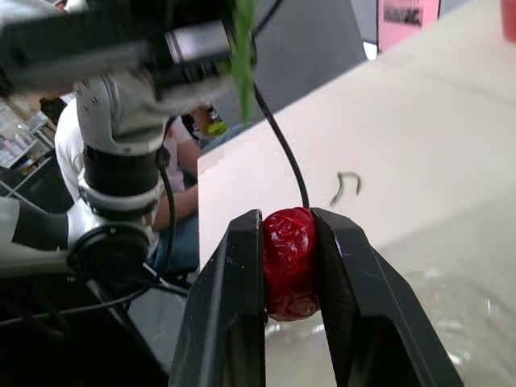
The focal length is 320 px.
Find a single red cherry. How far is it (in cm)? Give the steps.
Position in the image: (289, 263)
Opposite edges: (288, 209), (292, 320)
Span in the image = √((292 - 288)² + (320 - 209)²) = 111 px
Physical span ≈ 3.0 cm
Depth = focal length × physical span / span in the image = 320 × 3.0 / 111 = 8.6 cm
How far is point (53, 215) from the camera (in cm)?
26.9
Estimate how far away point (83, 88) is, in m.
0.19
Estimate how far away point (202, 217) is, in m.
0.45
